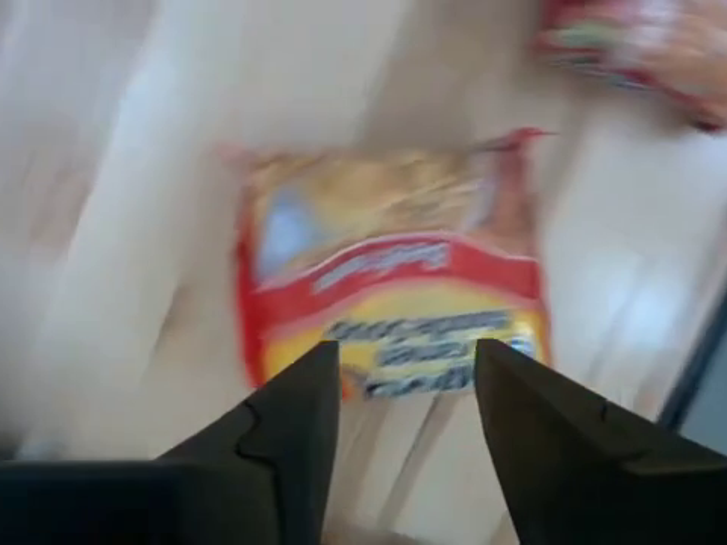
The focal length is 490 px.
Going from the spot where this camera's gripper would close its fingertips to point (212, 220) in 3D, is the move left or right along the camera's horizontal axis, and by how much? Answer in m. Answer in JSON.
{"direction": "left", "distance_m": 0.072}

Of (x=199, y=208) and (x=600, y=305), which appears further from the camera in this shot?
(x=600, y=305)

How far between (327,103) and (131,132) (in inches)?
3.03

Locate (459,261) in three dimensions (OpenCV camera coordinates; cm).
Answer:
(3.4, -0.4, 17.4)

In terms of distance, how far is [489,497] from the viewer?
26.2 cm

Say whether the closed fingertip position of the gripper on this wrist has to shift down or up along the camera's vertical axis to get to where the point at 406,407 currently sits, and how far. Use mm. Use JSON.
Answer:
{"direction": "down", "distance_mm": 46}

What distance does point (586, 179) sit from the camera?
9.45 inches

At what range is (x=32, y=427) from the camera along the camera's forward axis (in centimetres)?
19.7

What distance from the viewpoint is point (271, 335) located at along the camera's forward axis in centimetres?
16.8

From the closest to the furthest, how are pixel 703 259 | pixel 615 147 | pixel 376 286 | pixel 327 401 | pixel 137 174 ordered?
pixel 327 401 → pixel 376 286 → pixel 137 174 → pixel 615 147 → pixel 703 259

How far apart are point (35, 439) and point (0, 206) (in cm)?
9.4

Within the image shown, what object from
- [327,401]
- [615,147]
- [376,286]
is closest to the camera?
[327,401]

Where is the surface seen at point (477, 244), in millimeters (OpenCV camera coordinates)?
(41, -10, 176)

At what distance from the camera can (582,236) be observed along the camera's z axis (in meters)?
0.245

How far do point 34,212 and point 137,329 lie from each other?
0.057 metres

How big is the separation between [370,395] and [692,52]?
0.596 feet

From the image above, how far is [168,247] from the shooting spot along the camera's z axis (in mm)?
197

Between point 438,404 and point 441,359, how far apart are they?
0.256 feet

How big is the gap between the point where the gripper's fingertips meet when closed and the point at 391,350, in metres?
0.061

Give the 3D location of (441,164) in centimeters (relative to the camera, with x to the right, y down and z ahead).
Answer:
(2.9, -4.0, 18.1)

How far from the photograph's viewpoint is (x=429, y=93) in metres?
0.212

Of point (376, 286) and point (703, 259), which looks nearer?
point (376, 286)

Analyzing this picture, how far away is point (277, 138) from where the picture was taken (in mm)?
200

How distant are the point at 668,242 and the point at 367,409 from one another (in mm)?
183

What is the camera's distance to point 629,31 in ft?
0.598

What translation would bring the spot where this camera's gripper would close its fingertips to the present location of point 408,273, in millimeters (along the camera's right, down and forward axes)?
(4, -20, 61)

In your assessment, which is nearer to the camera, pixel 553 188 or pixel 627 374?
pixel 553 188
